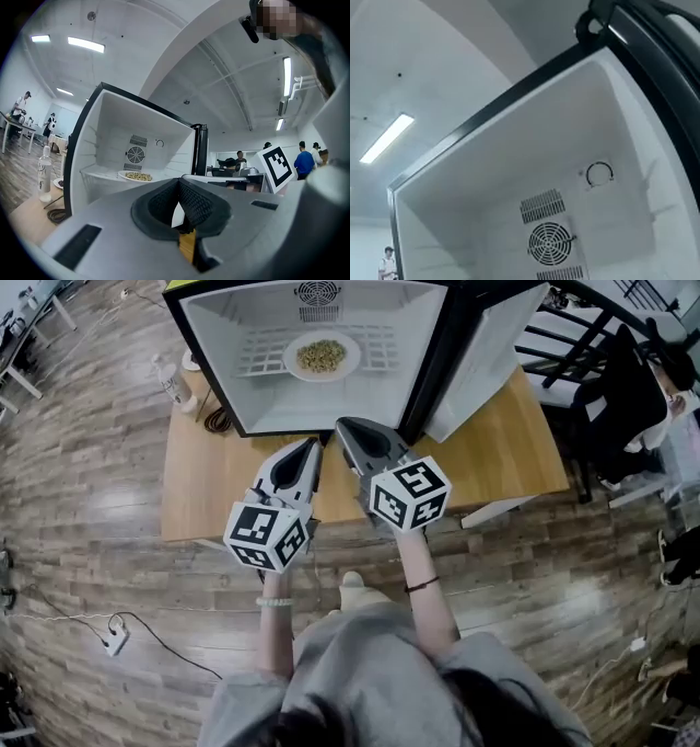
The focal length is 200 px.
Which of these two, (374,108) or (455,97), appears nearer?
(374,108)

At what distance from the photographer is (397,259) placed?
0.808 feet

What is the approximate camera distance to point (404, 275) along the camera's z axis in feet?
0.756

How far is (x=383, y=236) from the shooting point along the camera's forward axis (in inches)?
152.06

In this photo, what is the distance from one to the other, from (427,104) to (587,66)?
10.772 feet

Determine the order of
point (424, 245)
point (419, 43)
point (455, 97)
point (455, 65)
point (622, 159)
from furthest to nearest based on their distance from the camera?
point (455, 97)
point (455, 65)
point (419, 43)
point (622, 159)
point (424, 245)

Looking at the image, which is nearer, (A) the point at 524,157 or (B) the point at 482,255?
(A) the point at 524,157

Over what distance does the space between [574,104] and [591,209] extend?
0.192 metres

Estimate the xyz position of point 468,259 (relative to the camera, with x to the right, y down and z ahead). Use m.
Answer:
(-0.105, 0.247, 0.369)

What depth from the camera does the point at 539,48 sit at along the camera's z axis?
2.914 meters

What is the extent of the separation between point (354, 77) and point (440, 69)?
3.773ft

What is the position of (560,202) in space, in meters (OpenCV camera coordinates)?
(0.069, 0.110, 0.380)

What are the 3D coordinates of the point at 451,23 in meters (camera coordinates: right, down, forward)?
(-0.320, -0.616, 1.014)

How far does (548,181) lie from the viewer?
40.4 centimetres

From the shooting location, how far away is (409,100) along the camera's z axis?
2841 millimetres

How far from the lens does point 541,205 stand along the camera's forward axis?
39.2 cm

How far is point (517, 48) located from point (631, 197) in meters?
1.210

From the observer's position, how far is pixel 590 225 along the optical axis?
1.130ft

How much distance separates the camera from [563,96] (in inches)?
9.47

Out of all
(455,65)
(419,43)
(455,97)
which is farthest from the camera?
(455,97)

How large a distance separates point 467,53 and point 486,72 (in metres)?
0.454

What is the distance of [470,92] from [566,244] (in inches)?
127.17

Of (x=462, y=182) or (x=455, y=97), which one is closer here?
(x=462, y=182)
